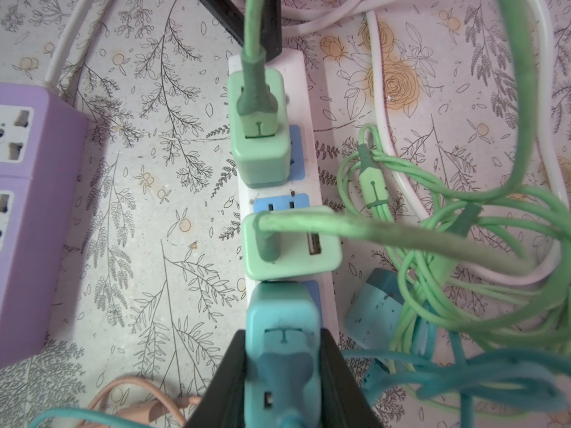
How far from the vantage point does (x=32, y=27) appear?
18.5 centimetres

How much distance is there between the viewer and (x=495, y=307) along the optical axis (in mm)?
171

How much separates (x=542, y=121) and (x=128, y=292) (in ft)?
1.064

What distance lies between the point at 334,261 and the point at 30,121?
0.640ft

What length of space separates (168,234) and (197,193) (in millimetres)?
34

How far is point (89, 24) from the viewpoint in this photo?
18.8 centimetres

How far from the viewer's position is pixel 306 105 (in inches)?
5.95

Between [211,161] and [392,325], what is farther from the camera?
[211,161]

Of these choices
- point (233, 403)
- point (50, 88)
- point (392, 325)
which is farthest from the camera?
point (50, 88)

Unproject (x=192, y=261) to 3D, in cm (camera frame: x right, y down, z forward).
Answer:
(-6.5, 3.1, 16.7)

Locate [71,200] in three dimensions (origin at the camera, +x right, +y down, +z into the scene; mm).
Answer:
(-151, -9, 167)

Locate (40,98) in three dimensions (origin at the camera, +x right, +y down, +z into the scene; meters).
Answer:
(-0.153, -0.067, 0.146)

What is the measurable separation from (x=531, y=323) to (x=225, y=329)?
0.695 feet

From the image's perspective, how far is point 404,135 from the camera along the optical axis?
0.186 m

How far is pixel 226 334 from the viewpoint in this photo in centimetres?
16.2

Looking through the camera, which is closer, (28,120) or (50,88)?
(28,120)

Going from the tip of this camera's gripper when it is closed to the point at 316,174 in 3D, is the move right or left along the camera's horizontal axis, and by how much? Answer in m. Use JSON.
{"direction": "right", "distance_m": 0.018}

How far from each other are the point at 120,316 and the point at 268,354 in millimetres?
141

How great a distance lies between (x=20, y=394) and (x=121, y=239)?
10.5 centimetres

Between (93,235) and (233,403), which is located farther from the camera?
(93,235)

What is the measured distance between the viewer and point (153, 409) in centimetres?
14.7

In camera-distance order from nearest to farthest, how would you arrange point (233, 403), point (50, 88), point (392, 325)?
point (233, 403)
point (392, 325)
point (50, 88)

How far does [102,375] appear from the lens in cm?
15.5

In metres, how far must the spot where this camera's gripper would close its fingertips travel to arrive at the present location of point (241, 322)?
0.076

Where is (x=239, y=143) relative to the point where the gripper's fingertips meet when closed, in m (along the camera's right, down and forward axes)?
(-0.019, -0.077, 0.005)

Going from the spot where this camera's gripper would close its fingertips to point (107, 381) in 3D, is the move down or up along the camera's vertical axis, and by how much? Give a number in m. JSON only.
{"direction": "down", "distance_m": 0.052}

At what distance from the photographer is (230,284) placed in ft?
0.545
